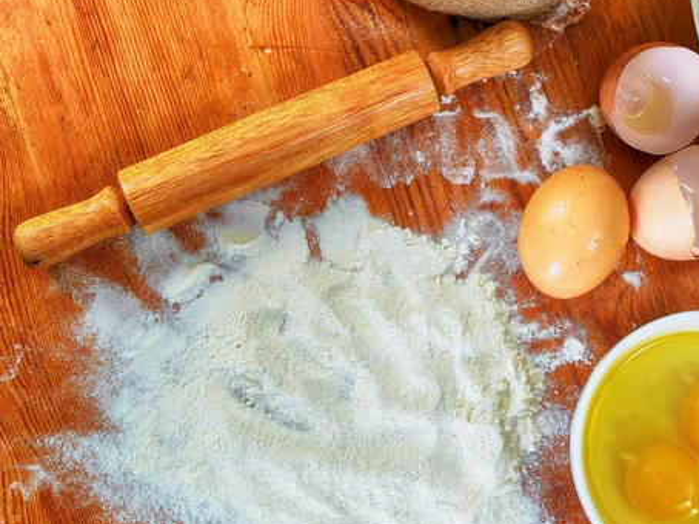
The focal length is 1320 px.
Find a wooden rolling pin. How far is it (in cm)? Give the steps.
Pixel: (273, 142)
Edges: (19, 253), (531, 40)
Span in the image = sqrt((531 - 19)^2 + (253 - 40)^2) = 555 px
Actual span: about 23.7 cm
Distance = focal length * actual span / span in the image = 1320 * 23.7 / 555 = 56.4 cm
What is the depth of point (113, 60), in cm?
59.1
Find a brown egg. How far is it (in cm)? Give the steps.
Pixel: (573, 231)
Edges: (548, 295), (598, 170)
Span in the image = sqrt((598 - 548)^2 + (295 - 170)^2) = 135 px
Actual span: about 5.7 cm
Distance = focal length * actual span / span in the image = 1320 * 5.7 / 135 = 55.7 cm
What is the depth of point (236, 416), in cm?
58.7
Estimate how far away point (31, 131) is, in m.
0.588
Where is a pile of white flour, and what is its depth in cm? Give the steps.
Pixel: (316, 403)
Edges: (85, 333), (533, 449)
Span in the image = sqrt((533 - 85)^2 + (449 - 333)^2) = 463 px
Actual span: about 20.7 cm
Distance = focal length * actual span / span in the image = 1320 * 20.7 / 463 = 59.0 cm
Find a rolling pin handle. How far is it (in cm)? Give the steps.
Pixel: (73, 228)
Edges: (16, 250), (127, 207)
Span in the image = sqrt((127 - 16)^2 + (250 - 207)^2) = 119 px
Actual span: about 5.1 cm
Distance = focal length * actual span / span in the image = 1320 * 5.1 / 119 = 56.6 cm
